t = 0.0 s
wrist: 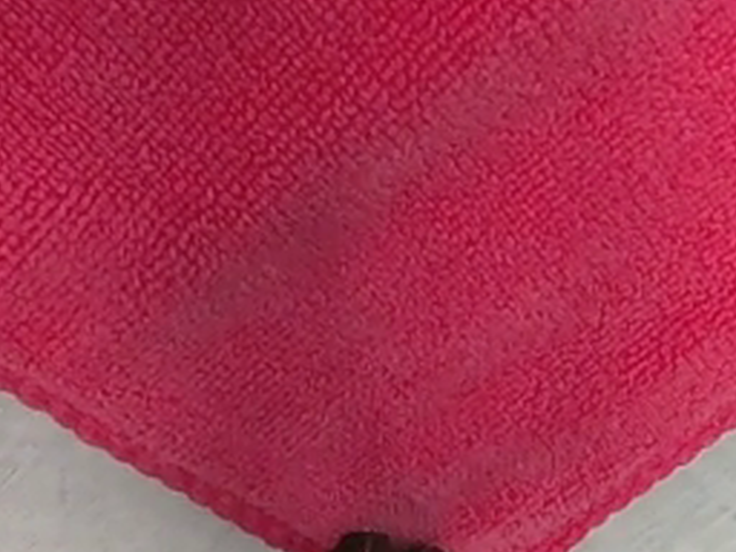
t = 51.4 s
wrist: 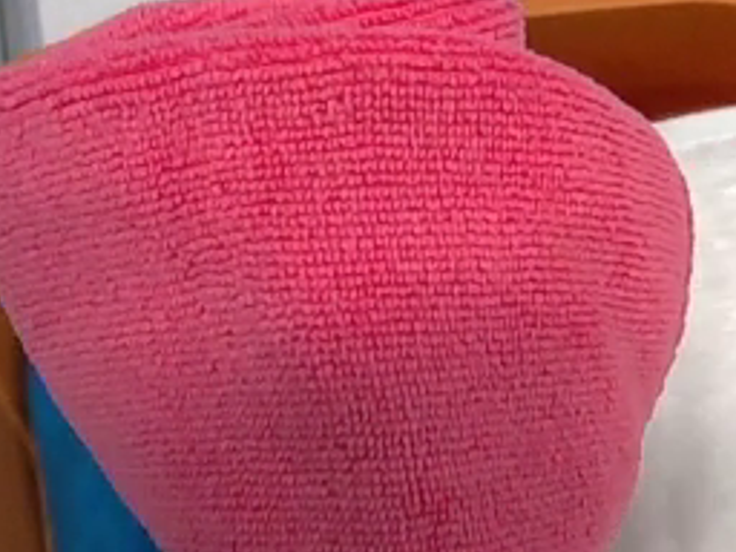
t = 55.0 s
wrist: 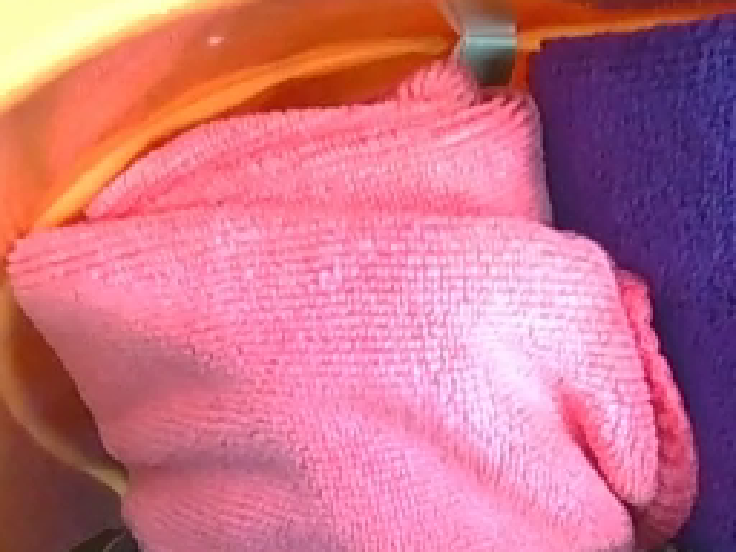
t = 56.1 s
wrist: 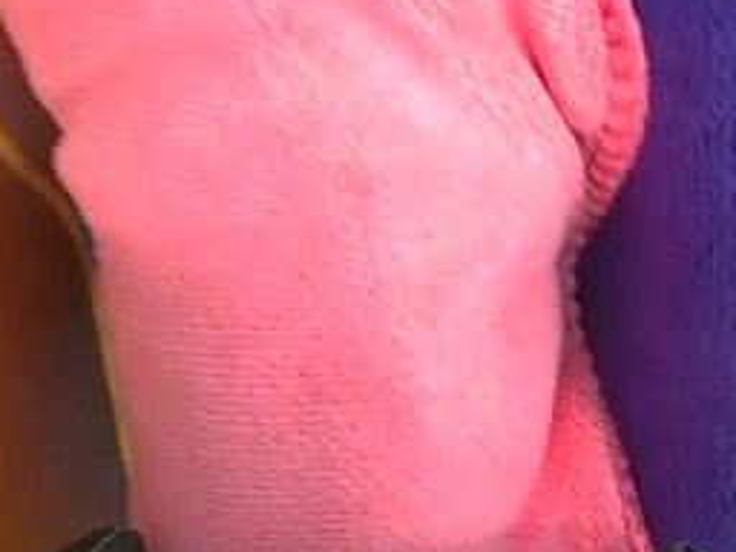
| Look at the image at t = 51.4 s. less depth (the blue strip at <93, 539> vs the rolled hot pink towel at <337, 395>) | the rolled hot pink towel |
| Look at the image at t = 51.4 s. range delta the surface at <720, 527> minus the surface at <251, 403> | 14.3 cm |
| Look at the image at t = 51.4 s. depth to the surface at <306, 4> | 10.8 cm |
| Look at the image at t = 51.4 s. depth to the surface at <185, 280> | 10.1 cm |
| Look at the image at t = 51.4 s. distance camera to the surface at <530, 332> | 10.2 cm |
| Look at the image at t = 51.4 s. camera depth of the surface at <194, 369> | 10.1 cm |
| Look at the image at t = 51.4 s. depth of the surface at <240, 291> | 9.9 cm |
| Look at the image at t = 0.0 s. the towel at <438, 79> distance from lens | 11.2 cm |
